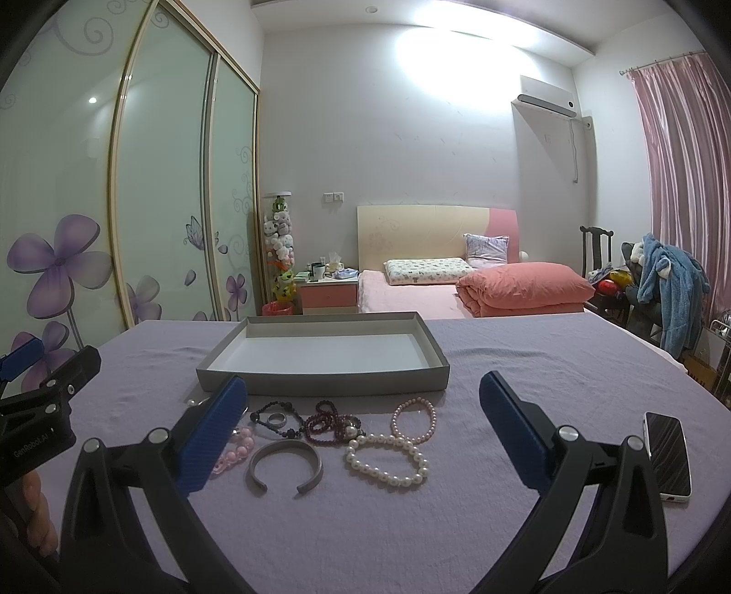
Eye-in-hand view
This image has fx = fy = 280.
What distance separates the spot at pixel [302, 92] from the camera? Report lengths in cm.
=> The distance between the lens and the spot at pixel [302, 92] is 199.9 centimeters.
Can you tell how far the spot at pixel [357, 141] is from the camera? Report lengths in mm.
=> The estimated depth of the spot at pixel [357, 141] from the camera is 2149 millimeters.
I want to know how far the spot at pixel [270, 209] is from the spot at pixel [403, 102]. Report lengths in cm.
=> Between the spot at pixel [270, 209] and the spot at pixel [403, 102], the distance is 151.5 centimeters.
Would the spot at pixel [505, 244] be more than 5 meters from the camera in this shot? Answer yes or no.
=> no
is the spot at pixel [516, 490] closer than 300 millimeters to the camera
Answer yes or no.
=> yes
